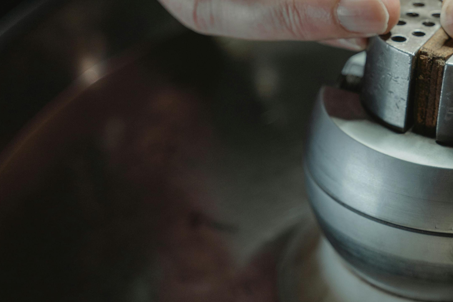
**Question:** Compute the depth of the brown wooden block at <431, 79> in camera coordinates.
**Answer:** 32.7 centimetres

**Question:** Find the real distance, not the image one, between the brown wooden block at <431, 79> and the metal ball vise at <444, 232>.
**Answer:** 4.1 centimetres

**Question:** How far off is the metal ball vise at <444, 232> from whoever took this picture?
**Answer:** 31.9 centimetres

